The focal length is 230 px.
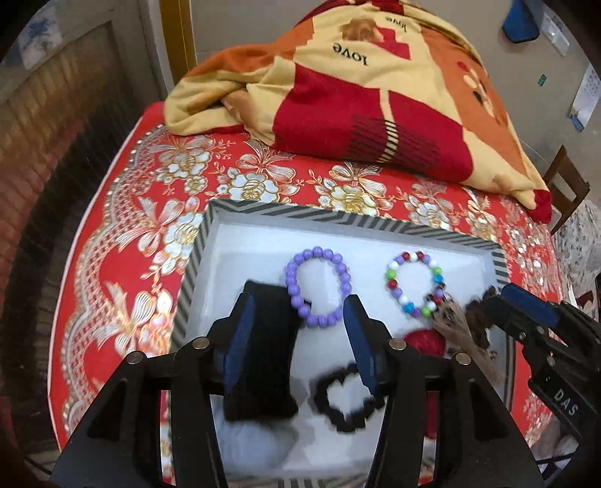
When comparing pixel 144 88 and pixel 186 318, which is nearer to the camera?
pixel 186 318

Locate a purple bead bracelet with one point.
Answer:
(316, 286)

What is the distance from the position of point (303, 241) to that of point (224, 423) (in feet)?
0.536

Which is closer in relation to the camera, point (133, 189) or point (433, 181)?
point (133, 189)

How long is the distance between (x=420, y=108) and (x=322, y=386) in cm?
34.1

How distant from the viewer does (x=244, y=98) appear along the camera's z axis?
236mm

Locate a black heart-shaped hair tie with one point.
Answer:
(347, 398)

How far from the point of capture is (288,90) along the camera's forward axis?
0.237 metres

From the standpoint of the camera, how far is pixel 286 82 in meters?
0.234

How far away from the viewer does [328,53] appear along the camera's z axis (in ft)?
0.759

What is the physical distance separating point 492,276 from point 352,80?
0.312 m

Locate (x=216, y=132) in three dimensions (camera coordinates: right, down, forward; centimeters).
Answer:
(-10.7, -14.9, 26.6)

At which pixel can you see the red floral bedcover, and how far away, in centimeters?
(131, 244), 19.3 centimeters

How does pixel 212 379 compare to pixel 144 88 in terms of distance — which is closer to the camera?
pixel 212 379

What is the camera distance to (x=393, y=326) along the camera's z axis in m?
0.186

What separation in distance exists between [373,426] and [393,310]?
0.108m

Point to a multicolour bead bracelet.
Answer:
[415,283]

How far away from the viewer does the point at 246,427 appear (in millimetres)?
112

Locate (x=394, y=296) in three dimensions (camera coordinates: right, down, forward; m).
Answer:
(0.089, 0.046, 0.197)

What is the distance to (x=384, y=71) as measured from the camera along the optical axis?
0.244 m

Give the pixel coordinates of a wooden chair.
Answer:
(564,187)

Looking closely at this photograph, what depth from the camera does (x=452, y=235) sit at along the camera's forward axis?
7.91 inches
